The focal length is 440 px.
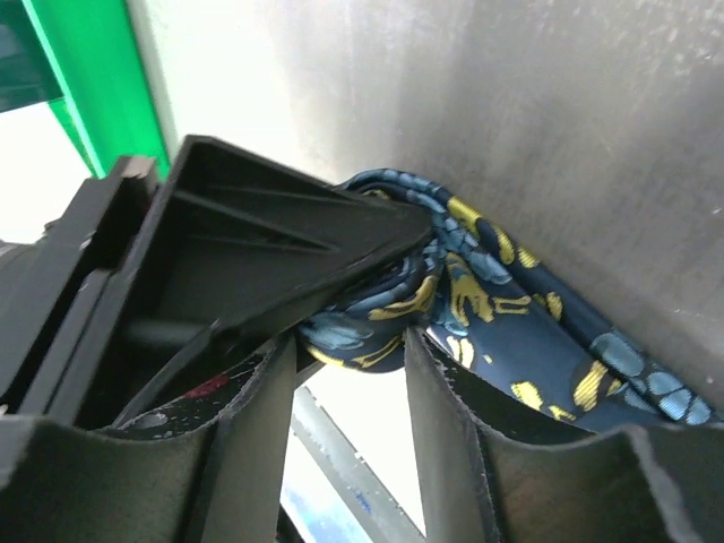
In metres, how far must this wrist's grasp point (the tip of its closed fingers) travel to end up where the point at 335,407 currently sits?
0.207

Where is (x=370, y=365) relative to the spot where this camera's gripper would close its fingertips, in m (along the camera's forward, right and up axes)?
(-0.008, 0.006, -0.009)

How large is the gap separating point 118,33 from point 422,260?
32.6 cm

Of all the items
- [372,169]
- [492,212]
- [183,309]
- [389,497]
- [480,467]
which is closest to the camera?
[480,467]

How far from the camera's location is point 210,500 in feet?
0.202

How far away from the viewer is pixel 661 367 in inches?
4.26

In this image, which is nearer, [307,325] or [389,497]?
[307,325]

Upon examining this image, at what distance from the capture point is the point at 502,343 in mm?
132

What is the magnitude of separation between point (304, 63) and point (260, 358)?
12.4cm

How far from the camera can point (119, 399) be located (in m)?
0.094

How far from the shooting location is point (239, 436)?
0.076m

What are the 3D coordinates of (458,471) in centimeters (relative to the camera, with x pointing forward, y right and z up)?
(7.5, 1.7, -3.4)

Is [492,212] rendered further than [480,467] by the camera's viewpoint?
Yes

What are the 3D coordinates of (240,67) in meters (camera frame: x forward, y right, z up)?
(0.223, -0.061, 0.105)

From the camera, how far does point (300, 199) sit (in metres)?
0.138

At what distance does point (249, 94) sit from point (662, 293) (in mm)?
204

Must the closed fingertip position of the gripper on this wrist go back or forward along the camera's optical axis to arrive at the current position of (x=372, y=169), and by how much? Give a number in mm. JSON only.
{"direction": "forward", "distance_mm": 22}

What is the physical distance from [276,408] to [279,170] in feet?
0.234

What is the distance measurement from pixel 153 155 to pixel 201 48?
183 millimetres

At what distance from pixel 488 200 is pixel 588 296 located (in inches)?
1.53

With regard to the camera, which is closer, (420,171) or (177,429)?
(177,429)

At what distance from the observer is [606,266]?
0.362 feet

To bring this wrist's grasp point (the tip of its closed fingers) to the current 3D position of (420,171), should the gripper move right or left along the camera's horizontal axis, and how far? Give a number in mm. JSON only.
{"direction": "right", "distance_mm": 23}

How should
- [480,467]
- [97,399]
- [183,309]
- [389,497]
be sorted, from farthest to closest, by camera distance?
[389,497] > [183,309] > [97,399] > [480,467]

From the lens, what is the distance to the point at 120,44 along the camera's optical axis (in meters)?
0.330

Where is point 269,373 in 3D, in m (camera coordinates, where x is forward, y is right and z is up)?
(0.102, -0.021, -0.023)

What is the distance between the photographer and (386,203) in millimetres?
137
